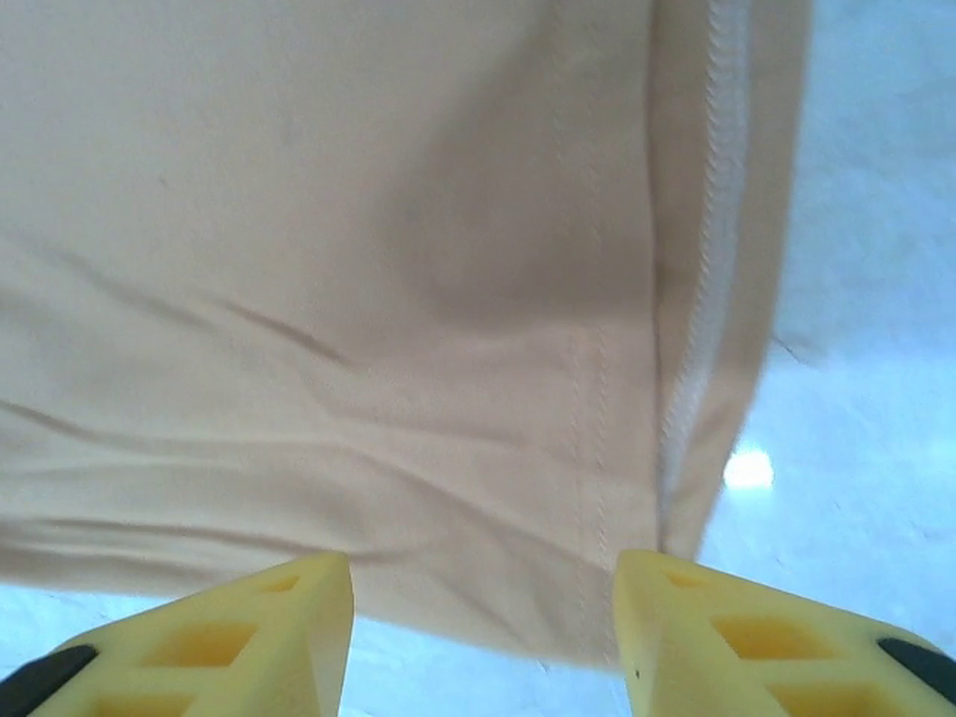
Determine if the end effector, advanced 0.09 m along its pointing direction, would still be short of the fabric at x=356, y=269.
No.
Give me the side offset to the fabric, measured from the fingertips. [metres] A rough figure will do.
0.03 m left.
